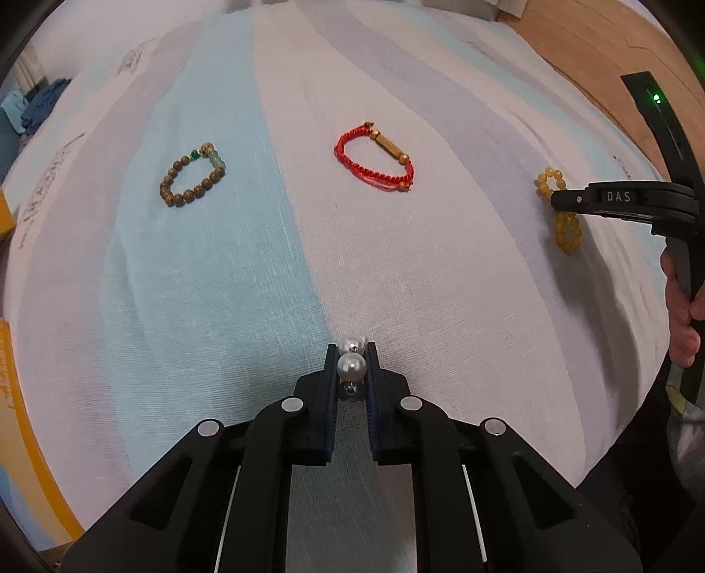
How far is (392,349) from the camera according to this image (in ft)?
0.444

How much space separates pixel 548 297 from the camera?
6.26 inches

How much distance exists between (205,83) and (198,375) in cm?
38.1

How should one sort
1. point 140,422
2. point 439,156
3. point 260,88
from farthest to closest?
point 260,88 → point 439,156 → point 140,422

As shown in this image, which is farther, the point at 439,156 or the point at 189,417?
the point at 439,156

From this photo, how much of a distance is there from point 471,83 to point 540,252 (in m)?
0.344

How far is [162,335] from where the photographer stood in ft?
0.409

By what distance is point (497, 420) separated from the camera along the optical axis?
6.4 cm

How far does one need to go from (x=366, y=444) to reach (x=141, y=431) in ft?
0.414

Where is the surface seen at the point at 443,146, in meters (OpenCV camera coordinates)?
(0.082, -0.129, 0.209)

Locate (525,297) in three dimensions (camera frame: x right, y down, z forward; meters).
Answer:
(0.118, 0.005, 0.156)

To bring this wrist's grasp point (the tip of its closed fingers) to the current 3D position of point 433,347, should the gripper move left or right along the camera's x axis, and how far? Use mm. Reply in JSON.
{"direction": "right", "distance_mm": 44}

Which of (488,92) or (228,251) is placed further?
(488,92)

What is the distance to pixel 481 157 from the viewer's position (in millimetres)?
211

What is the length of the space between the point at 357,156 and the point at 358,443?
0.619ft

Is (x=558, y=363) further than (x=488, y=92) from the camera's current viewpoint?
No

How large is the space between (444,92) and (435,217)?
0.243 m

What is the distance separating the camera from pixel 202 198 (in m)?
0.162

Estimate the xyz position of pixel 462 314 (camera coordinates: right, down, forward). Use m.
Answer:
(0.064, 0.014, 0.147)

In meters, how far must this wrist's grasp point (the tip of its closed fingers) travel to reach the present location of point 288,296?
0.046

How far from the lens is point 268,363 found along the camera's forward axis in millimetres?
127

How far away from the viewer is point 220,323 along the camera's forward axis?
132 mm

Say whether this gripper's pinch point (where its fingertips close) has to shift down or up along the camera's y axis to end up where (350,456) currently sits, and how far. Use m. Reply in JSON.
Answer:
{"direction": "down", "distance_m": 0.046}

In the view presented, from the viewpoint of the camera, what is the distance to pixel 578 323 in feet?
0.506

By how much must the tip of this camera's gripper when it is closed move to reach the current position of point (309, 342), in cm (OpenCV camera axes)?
(-2.1, -0.8, 0.2)

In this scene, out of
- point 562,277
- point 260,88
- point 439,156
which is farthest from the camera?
point 260,88

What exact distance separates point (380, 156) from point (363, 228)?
0.073 metres
